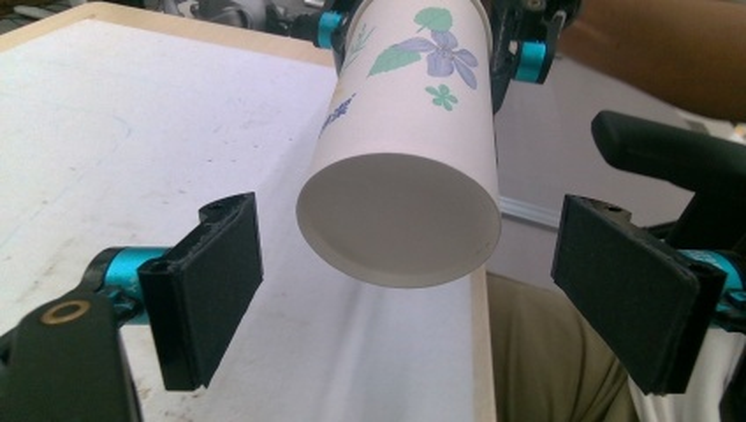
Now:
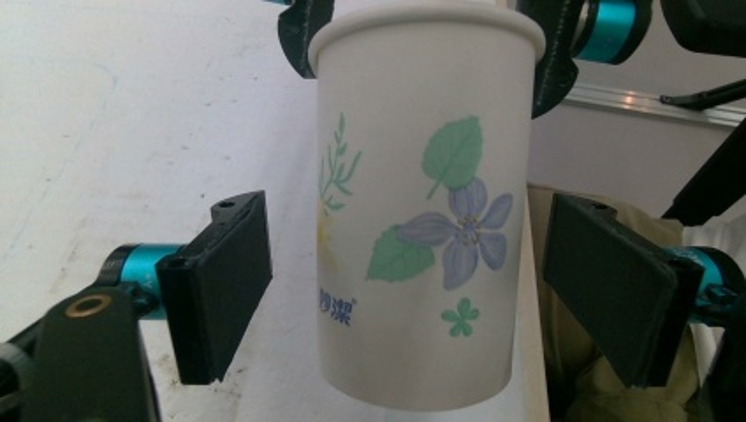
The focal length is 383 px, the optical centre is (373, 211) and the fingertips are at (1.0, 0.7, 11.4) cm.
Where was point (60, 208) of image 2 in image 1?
[50, 227]
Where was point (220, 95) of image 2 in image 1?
[222, 155]
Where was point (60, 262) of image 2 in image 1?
[36, 275]
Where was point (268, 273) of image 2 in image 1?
[258, 276]
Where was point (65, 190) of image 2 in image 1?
[59, 213]
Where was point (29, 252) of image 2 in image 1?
[6, 263]
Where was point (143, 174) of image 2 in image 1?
[137, 209]
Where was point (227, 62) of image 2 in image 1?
[233, 131]
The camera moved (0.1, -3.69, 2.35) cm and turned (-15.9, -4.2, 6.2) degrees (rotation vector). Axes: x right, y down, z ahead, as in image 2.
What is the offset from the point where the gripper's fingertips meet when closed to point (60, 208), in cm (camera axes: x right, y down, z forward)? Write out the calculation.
Match in image 1: (50, 227)
Lens distortion: small
Without the rotation = (50, 227) rotated by (15.9, 4.2, -6.2) degrees = (89, 154)
Parallax in y = 154 − 208 = -54 px
Pixels from centre = 154 − 211 = -57 px
Depth = (focal length × move down − pixels from centre × move ahead) ÷ parallax = (383 × (-3.69) − (-57) × 2.35) ÷ (-54) = (-1413.27 − (-133.95)) ÷ (-54) = -1279.32 ÷ (-54) = 23.7 cm
Right of the camera ≈ -19.6 cm
Down from the camera ≈ -0.2 cm
From the fingertips = (right, down, depth) − fingertips = (-19.6, -0.2, 23.7) − (1.0, 0.7, 11.4) = (-20.6, -0.9, 12.3) cm
Between the fingers? no
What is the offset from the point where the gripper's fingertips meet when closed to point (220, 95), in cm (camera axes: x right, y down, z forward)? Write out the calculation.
Match in image 1: (222, 155)
Lens distortion: small
Without the rotation = (222, 155) rotated by (15.9, 4.2, -6.2) degrees = (232, 59)
Parallax in y = 59 − 95 = -36 px
Pixels from centre = 59 − 211 = -152 px
Depth = (focal length × move down − pixels from centre × move ahead) ÷ parallax = (383 × (-3.69) − (-152) × 2.35) ÷ (-36) = (-1413.27 − (-357.2)) ÷ (-36) = -1056.07 ÷ (-36) = 29.3 cm
Right of the camera = (x − centre x) × depth ÷ focal length = (220 − 373) × 29.3 ÷ 383 = -11.7 cm
Down from the camera = (y − centre y) × depth ÷ focal length = (95 − 211) × 29.3 ÷ 383 = -8.9 cm
From the fingertips = (right, down, depth) − fingertips = (-11.7, -8.9, 29.3) − (1.0, 0.7, 11.4) = (-12.7, -9.6, 17.9) cm
Between the fingers? no
